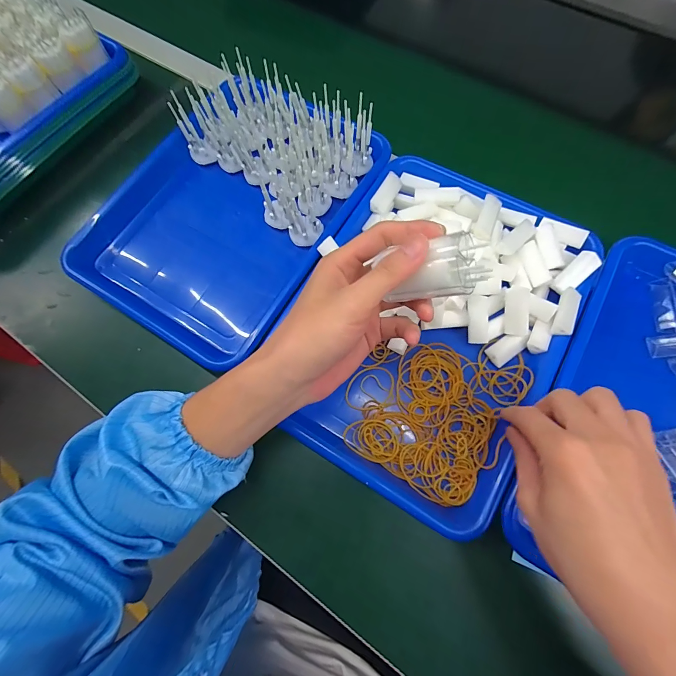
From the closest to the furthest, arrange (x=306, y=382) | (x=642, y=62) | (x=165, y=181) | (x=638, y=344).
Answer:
(x=306, y=382)
(x=638, y=344)
(x=165, y=181)
(x=642, y=62)

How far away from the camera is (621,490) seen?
0.185 m

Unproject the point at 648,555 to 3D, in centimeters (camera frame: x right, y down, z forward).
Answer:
(15.8, 11.0, 17.1)

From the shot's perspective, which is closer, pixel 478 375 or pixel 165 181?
pixel 478 375

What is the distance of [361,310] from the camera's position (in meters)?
0.202

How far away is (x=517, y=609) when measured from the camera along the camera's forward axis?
31.4cm

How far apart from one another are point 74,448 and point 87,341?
0.743 feet

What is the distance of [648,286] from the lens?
347 millimetres

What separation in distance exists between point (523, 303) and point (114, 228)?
45.5 centimetres

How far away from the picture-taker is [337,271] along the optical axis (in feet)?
0.756

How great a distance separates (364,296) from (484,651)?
0.358 metres

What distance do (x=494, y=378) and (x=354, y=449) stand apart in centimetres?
15.2

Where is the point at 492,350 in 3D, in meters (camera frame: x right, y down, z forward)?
(0.152, 0.011, 0.329)

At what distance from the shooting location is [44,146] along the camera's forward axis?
1.329ft

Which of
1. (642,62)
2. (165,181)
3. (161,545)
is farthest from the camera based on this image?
(642,62)

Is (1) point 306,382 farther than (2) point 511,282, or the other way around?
(2) point 511,282

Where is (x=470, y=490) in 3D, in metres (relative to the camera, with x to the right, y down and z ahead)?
(0.116, 0.132, 0.292)

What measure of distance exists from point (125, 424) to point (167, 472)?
58 millimetres

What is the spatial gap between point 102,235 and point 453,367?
41.9cm

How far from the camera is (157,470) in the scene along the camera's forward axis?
9.48 inches

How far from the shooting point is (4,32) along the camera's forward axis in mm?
388

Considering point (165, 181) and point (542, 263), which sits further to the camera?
point (165, 181)

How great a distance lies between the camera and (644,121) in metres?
1.421
